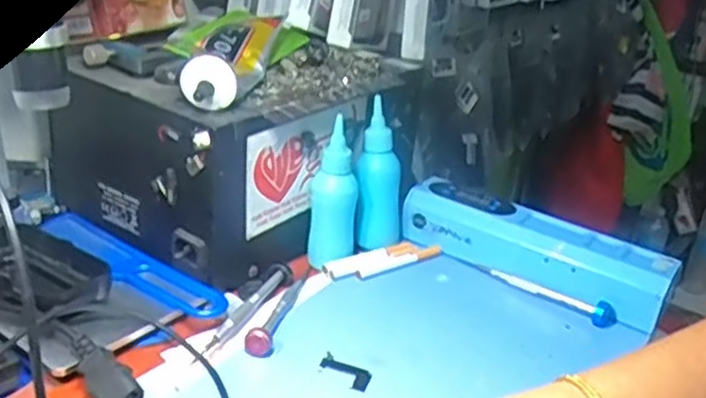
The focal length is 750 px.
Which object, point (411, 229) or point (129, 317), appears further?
point (411, 229)

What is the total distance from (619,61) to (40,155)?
1.187 metres

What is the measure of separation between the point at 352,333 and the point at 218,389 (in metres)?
0.100

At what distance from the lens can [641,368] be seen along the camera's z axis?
28.3 cm

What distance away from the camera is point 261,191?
0.527m

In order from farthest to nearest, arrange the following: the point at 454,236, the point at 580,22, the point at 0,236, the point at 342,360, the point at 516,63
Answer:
the point at 580,22
the point at 516,63
the point at 454,236
the point at 0,236
the point at 342,360

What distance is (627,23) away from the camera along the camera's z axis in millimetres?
1500

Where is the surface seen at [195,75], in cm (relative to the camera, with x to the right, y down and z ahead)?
(-10.1, -8.0, 48.4)

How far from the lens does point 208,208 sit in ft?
1.642

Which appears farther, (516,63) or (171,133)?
(516,63)

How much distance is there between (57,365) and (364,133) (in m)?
0.274

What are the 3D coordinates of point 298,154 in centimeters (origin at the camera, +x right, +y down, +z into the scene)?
(-3.9, -3.2, 54.3)

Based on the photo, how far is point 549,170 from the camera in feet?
5.294

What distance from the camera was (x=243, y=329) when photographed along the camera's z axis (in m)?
0.485

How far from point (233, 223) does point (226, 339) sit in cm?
8.3

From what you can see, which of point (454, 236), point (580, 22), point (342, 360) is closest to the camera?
point (342, 360)

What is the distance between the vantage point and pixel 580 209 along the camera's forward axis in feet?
5.480

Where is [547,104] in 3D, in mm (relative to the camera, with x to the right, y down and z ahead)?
(330, -160, 1274)

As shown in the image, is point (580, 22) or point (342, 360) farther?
point (580, 22)

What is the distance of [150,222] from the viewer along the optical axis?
54.3cm

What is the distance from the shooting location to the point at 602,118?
1.458 meters

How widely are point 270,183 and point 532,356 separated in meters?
0.216

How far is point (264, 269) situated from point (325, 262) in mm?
52
